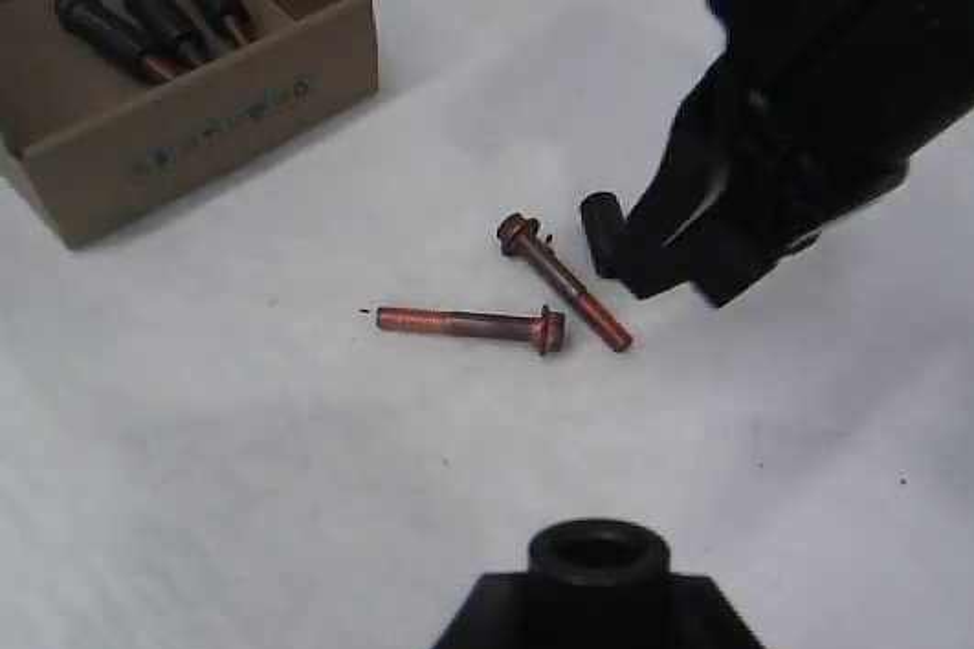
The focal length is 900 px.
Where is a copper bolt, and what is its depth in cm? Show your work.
Position in the image: (516, 233)
Edge pixels: (504, 221), (629, 345)
Apparent span = sqrt((629 - 504)**2 + (345 - 221)**2) = 176 px
True span ~ 7.3 cm
Depth = focal length * true span / apparent span = 900 * 7.3 / 176 = 37.3 cm
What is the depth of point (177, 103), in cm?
33.2
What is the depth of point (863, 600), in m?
0.329
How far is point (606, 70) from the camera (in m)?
0.450
